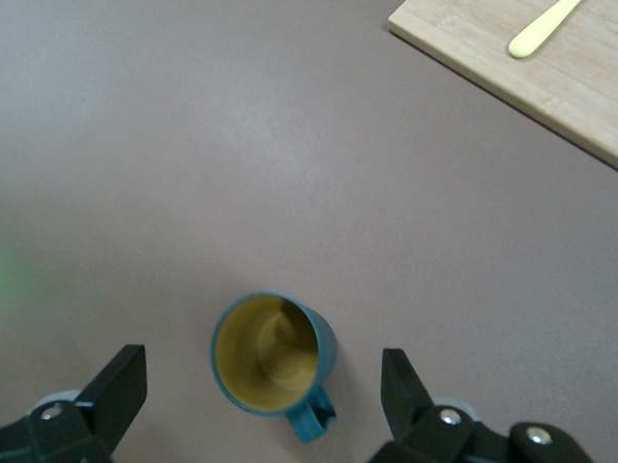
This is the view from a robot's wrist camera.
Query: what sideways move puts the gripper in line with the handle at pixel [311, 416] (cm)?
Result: right by 2.4 cm
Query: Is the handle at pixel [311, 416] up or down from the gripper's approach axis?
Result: down
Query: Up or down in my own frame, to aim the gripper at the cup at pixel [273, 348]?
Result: down
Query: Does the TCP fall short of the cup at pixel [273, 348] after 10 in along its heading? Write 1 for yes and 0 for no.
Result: 0
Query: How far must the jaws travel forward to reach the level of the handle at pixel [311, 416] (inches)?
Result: 3.9 in
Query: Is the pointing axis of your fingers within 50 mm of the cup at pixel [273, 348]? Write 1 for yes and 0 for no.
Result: 0
